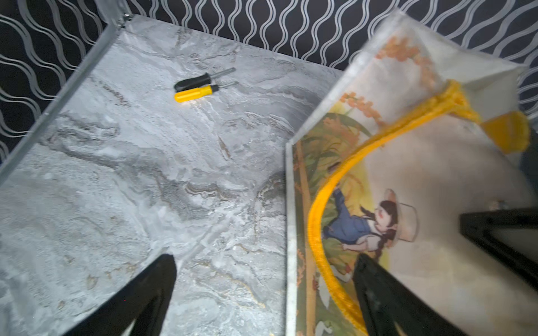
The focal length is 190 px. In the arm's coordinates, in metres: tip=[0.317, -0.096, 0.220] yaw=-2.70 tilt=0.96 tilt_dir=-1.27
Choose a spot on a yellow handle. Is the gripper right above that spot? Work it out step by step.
Yellow handle: at (193, 93)
Where the gripper would land: (238, 265)
Offset right in the picture ~ -0.108 m
Offset up in the picture ~ 0.287 m
Picture right, in the arm's axes = (cos(yaw), sin(yaw)) = (cos(-2.70), sin(-2.70)) = (-0.904, -0.427)
Picture up, in the arm's axes = (-sin(yaw), cos(yaw)) = (0.427, -0.904)
Move = offset right * picture right + offset up * picture up = -0.108 * (-0.904, -0.427) + 0.287 * (0.427, -0.904) = (0.220, -0.213) m
Goal = tip + move = (0.317, -0.096) + (0.220, -0.213) = (0.537, -0.309) m
Distance to move = sqrt(0.220**2 + (-0.213)**2) = 0.306 m
Lined up (within 0.02 m)? 0.306 >= 0.02, so no
